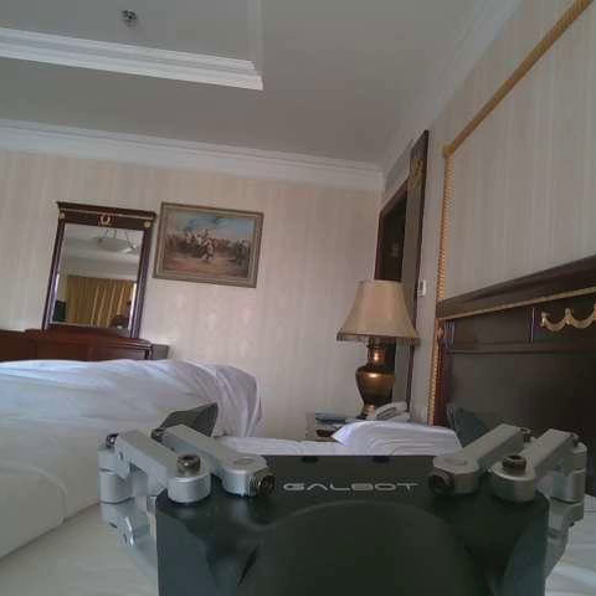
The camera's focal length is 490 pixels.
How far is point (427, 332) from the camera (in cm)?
232.0
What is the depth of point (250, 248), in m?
3.662
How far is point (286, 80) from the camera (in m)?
2.757
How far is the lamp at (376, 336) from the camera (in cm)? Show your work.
Actual size ≈ 54.8 cm
Opposite edges: (361, 282), (392, 389)
Apparent size = √((392 - 361)² + (389 - 282)²) = 111 px
Distance from the camera = focal length · actual size / apparent size = 490 · 54.8 / 111 = 241.9 cm
